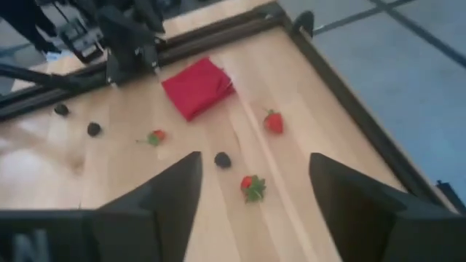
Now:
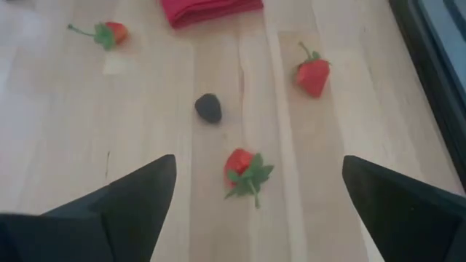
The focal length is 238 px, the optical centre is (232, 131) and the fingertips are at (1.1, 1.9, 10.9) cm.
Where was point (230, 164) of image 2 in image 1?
[243, 185]
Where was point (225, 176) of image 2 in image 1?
[242, 193]
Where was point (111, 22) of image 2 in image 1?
[155, 130]
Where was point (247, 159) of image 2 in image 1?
[250, 179]
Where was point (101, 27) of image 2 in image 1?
[151, 135]
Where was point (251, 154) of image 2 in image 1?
[251, 176]
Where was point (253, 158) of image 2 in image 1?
[252, 178]
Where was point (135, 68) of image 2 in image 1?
[175, 151]
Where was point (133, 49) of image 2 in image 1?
[170, 141]
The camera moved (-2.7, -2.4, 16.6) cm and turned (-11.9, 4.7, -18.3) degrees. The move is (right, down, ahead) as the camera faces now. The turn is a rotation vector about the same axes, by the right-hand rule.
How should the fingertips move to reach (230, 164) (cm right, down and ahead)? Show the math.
Same point in image 1: (243, 185)
Lens distortion: small
With the camera's turn undone = (243, 185) rotated by (11.9, -4.7, 18.3) degrees = (214, 133)
Shift in y = 133 - 164 = -31 px
Pixels from centre = 133 - 131 = 2 px
Depth = (focal length × move down - pixels from centre × move ahead) / shift = (238 × (-2.4) - 2 × 16.6) / (-31) = (-571.2 - 33.2) / (-31) = -604.4 / (-31) = 19.5 cm
Right of the camera = (x - centre x) × depth / focal length = (230 - 232) × 19.5 / 238 = -0.2 cm
Down from the camera = (y - centre y) × depth / focal length = (164 - 131) × 19.5 / 238 = 2.7 cm
From the fingertips = (right, down, depth) - fingertips = (-0.2, 2.7, 19.5) - (1.1, 1.9, 10.9) = (-1.3, 0.8, 8.6) cm
Would closing now pinch that exact spot? no
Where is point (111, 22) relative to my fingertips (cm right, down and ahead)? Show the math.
Same point in image 1: (155, 130)
Lens distortion: small
With the camera's turn undone = (155, 130) rotated by (11.9, -4.7, 18.3) degrees = (143, 50)
Shift in x = 143 - 111 = 32 px
Pixels from centre = 143 - 232 = -89 px
Depth = (focal length × move right - pixels from centre × move ahead) / shift = (238 × (-2.7) - (-89) × 16.6) / 32 = (-642.6 - (-1477.4)) / 32 = 834.8 / 32 = 26.1 cm
Right of the camera ≈ -13.3 cm
Down from the camera ≈ -12.2 cm
From the fingertips = (right, down, depth) - fingertips = (-13.3, -12.2, 26.1) - (1.1, 1.9, 10.9) = (-14.4, -14.1, 15.2) cm
Would closing now pinch that exact spot? no
